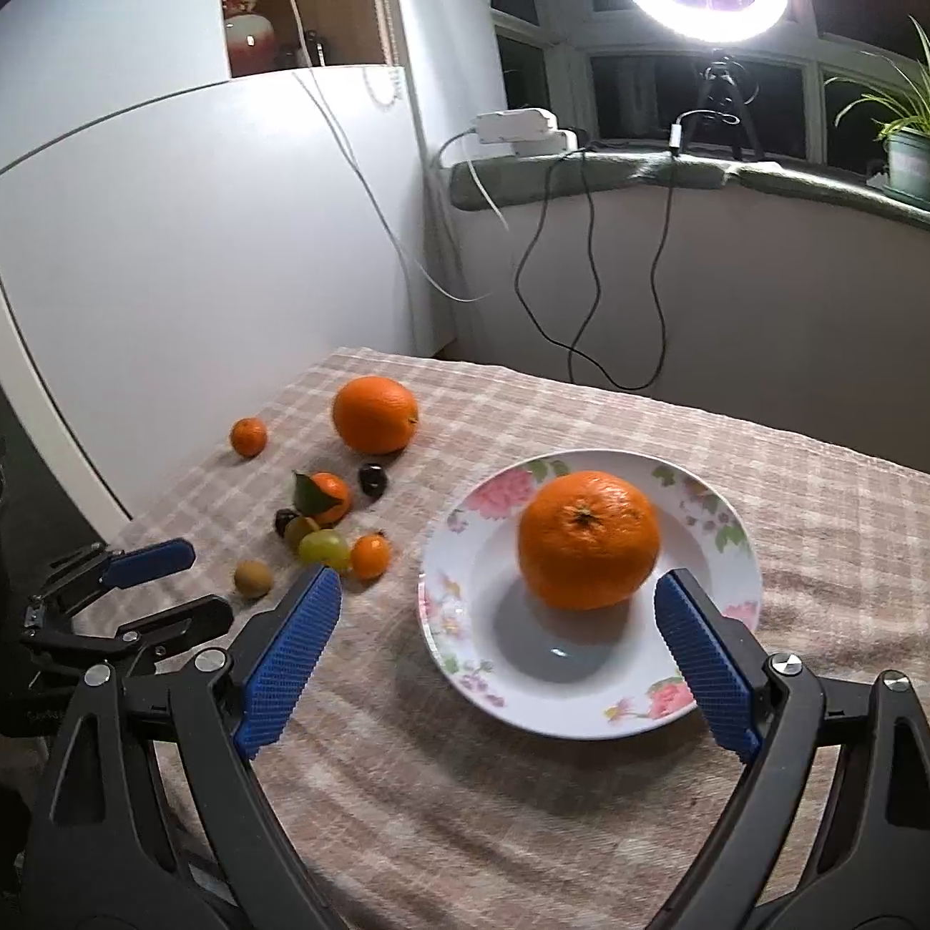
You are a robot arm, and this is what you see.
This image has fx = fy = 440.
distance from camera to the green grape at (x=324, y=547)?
26.0 centimetres.
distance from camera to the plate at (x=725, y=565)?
20.7 centimetres.
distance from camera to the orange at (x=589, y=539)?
19.4 centimetres.
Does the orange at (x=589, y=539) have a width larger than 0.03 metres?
Yes.
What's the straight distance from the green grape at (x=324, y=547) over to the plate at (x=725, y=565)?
23.6 centimetres.
